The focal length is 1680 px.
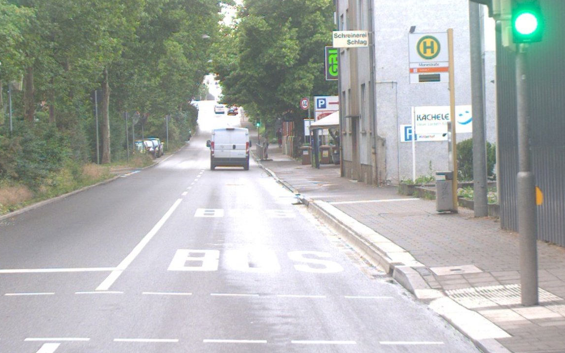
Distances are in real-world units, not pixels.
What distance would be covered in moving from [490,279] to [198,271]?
4149 millimetres

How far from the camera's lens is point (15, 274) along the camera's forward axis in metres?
19.7

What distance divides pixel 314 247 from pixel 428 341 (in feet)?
38.1

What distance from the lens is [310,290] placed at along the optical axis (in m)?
18.0

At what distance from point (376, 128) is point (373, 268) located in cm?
3535

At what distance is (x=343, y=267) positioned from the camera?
2157 cm

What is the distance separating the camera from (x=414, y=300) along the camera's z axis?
16979 mm

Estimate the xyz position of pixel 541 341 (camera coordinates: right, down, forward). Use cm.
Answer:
(198, 126, 1287)

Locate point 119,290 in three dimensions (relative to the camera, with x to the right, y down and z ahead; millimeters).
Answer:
(-1685, 1174, 17330)

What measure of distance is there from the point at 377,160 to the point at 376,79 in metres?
2.78

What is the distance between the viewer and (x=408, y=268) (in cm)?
1987

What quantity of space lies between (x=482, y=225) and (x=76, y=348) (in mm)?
14717

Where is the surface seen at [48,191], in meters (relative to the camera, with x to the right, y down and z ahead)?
(-5.93, 0.37, 42.30)

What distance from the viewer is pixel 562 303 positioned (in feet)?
51.2

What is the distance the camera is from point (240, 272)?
20083 mm

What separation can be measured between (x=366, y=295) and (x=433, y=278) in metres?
0.95

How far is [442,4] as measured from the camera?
50.2 m

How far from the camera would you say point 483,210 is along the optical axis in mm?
30876
